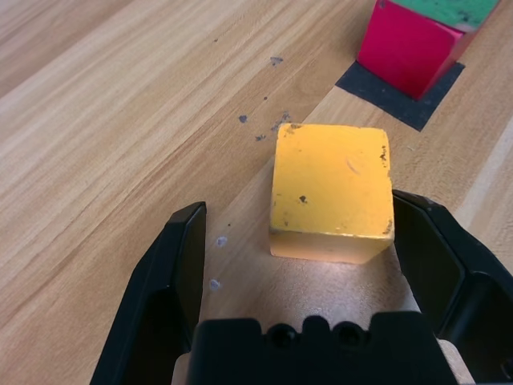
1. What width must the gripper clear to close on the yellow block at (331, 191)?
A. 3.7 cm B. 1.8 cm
A
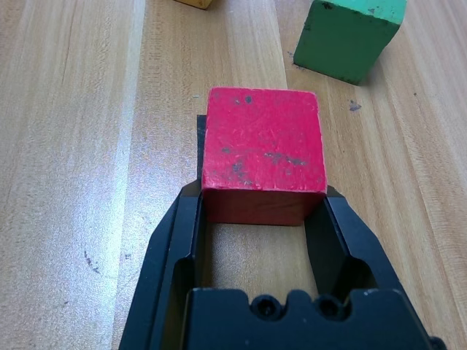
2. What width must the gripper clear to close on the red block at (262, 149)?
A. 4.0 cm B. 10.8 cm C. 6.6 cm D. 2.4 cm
A
